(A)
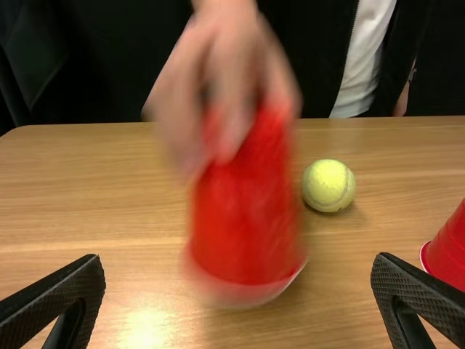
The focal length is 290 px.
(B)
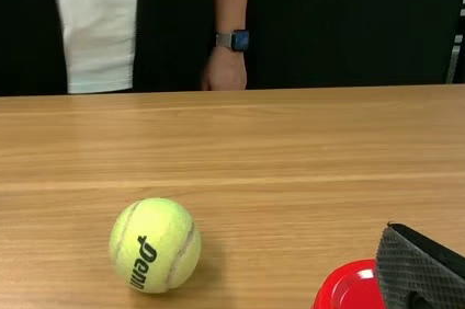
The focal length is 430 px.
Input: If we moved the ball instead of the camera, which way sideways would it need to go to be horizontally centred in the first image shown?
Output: left
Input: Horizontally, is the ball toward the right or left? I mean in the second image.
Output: left
